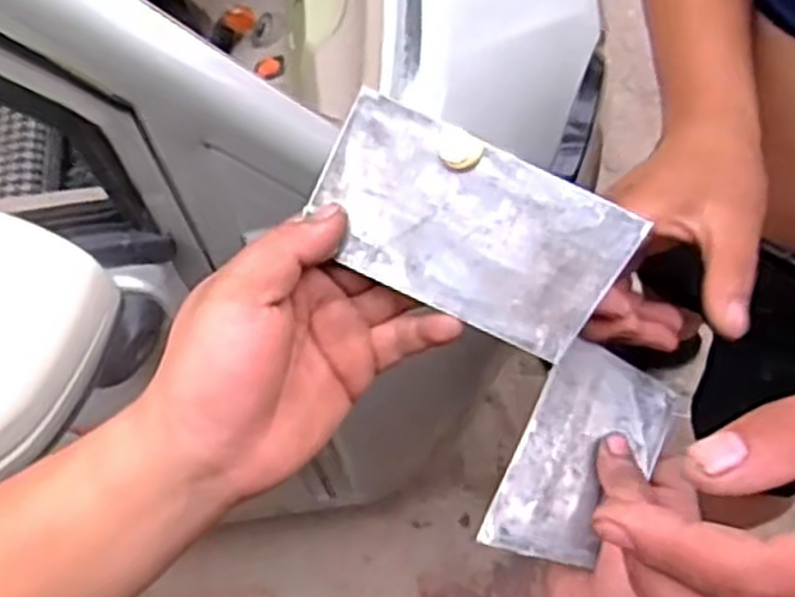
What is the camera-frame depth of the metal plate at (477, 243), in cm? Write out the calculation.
Opposite edges: (327, 159), (607, 294)
Actual size across the line of sight ≈ 13.7 cm
Size in the image = sqrt((607 - 327)^2 + (294 - 159)^2) = 311 px
Focal length ≈ 870 px
Distance from the camera = focal length * actual size / size in the image = 870 * 13.7 / 311 = 38.3 cm
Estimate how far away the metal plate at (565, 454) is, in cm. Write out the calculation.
Opposite edges: (623, 360), (534, 559)
Actual size across the line of sight ≈ 11.6 cm
Size in the image = sqrt((623 - 534)^2 + (559 - 360)^2) = 218 px
Distance from the camera = focal length * actual size / size in the image = 870 * 11.6 / 218 = 46.3 cm
